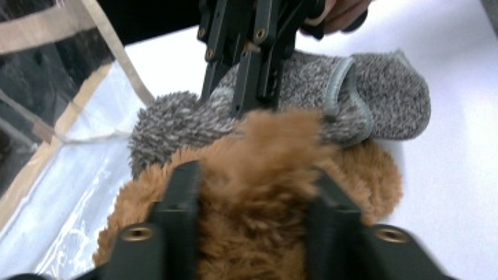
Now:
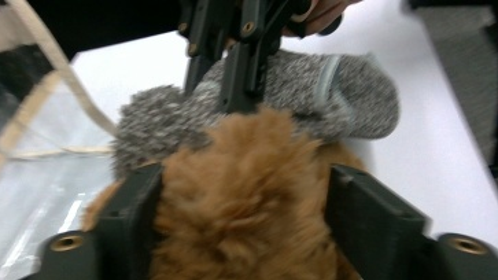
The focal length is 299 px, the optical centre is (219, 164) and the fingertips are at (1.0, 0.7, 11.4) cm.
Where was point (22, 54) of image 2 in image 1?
[83, 38]
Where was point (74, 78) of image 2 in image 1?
[127, 59]
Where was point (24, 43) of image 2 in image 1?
[84, 28]
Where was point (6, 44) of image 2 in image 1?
[69, 31]
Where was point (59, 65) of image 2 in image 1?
[114, 47]
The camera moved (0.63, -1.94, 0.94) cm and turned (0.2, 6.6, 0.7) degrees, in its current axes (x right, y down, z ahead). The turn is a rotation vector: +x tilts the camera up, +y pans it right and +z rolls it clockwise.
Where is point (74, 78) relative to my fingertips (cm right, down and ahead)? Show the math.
In image 1: (127, 59)
Lens distortion: small
With the camera's turn undone = (127, 59) rotated by (-0.2, -6.6, -0.7) degrees = (87, 57)
Disparity in y = 57 - 78 = -21 px
Pixels from centre = 57 - 164 = -107 px
Depth = (focal length · move down - pixels from centre · move ahead) / disparity = (299 · (-1.94) - (-107) · 0.94) / (-21) = (-580.06 - (-100.58)) / (-21) = -479.48 / (-21) = 22.8 cm
Right of the camera = (x - centre x) · depth / focal length = (74 - 219) · 22.8 / 299 = -11.1 cm
Down from the camera = (y - centre y) · depth / focal length = (78 - 164) · 22.8 / 299 = -6.6 cm
Offset = (right, down, depth) - fingertips = (-11.1, -6.6, 22.8) - (1.0, 0.7, 11.4) = (-12.1, -7.3, 11.4) cm
Would the fingertips close on that exact spot? no
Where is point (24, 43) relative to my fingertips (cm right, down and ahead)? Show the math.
In image 1: (84, 28)
Lens distortion: small
With the camera's turn undone = (84, 28) rotated by (-0.2, -6.6, -0.7) degrees = (39, 23)
Disparity in y = 23 - 43 = -20 px
Pixels from centre = 23 - 164 = -141 px
Depth = (focal length · move down - pixels from centre · move ahead) / disparity = (299 · (-1.94) - (-141) · 0.94) / (-20) = (-580.06 - (-132.54)) / (-20) = -447.52 / (-20) = 22.4 cm
Right of the camera ≈ -14.8 cm
Down from the camera ≈ -9.2 cm
Offset = (right, down, depth) - fingertips = (-14.8, -9.2, 22.4) - (1.0, 0.7, 11.4) = (-15.8, -9.9, 11.0) cm
Would the fingertips close on that exact spot? no
